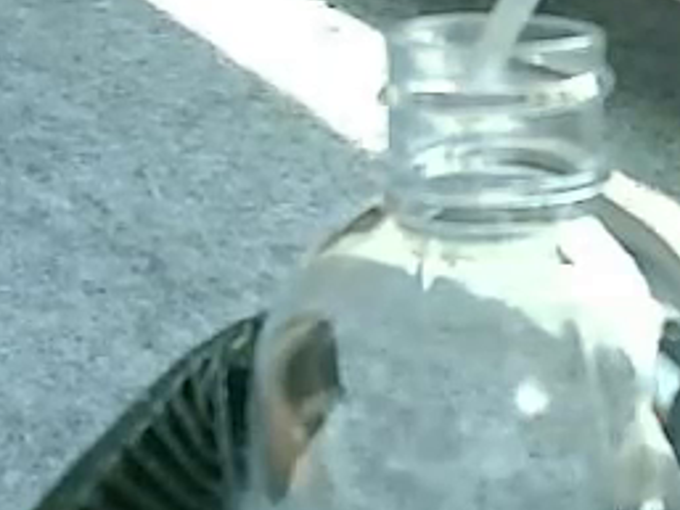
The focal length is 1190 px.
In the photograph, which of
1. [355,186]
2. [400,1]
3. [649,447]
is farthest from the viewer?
[400,1]

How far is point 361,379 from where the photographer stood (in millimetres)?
108

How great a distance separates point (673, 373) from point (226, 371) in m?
0.04

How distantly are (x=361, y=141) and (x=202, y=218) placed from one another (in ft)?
0.22

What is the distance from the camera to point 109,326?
0.32 meters

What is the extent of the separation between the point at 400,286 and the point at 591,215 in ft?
0.06

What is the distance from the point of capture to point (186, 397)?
0.11 metres

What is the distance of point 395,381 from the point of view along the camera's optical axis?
10.7cm

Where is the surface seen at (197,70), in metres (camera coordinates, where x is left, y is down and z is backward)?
(0.050, -0.065, -0.429)

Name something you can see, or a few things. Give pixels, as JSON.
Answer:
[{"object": "clear bottle", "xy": [485, 371]}]

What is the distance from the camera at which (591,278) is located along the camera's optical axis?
106 mm

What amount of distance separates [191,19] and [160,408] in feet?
1.20

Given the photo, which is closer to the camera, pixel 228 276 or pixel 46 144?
pixel 228 276

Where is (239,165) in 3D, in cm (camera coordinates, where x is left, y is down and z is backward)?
(3.1, -2.8, -38.4)

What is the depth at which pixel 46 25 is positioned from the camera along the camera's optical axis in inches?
17.43

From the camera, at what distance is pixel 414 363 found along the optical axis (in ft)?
0.35

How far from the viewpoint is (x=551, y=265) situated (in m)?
0.11

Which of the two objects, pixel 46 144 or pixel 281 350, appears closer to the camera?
pixel 281 350
